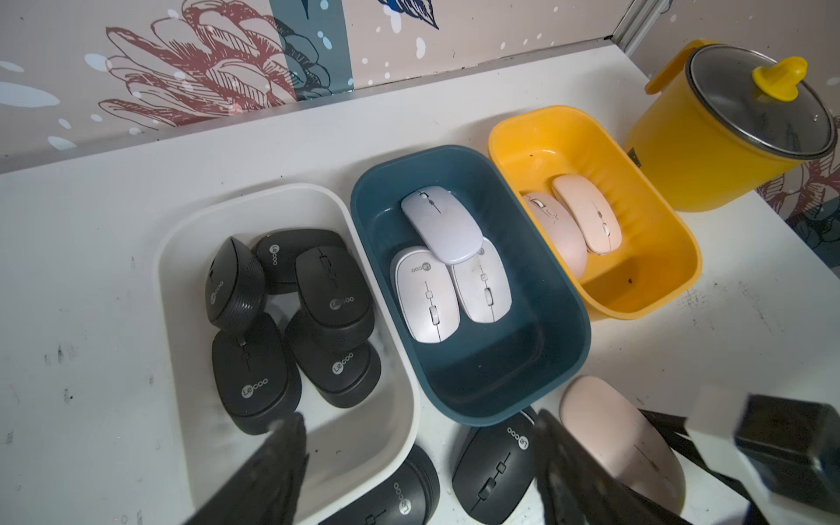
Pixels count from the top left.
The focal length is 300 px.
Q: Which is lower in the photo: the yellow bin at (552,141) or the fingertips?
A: the fingertips
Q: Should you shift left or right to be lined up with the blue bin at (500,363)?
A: right
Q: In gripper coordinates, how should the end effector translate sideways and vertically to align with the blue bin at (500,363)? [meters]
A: right 0.084 m, down 0.140 m
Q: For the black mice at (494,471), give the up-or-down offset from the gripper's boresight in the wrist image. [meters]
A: down 0.171 m
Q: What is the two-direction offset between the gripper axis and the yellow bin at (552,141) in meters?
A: right 0.189 m, up 0.037 m
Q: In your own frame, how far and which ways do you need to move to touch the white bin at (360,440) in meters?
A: left 0.050 m, down 0.163 m, forward 0.100 m
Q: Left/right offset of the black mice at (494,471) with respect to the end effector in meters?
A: right 0.064 m
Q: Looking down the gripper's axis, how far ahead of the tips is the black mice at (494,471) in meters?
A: about 0.081 m
